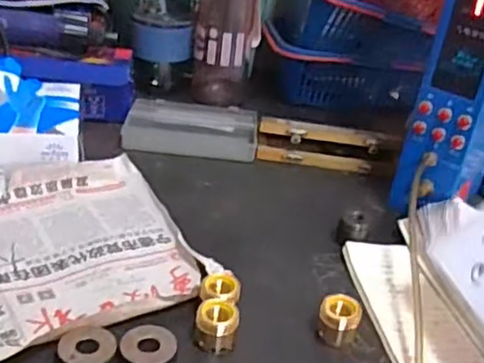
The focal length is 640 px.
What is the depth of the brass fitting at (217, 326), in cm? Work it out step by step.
Edge pixels: (216, 298), (216, 354)
Real size ≈ 4.2 cm
Size in pixels = 354 - 298 = 56 px
Distance from the camera = focal length · real size / size in pixels = 640 · 4.2 / 56 = 48.0 cm
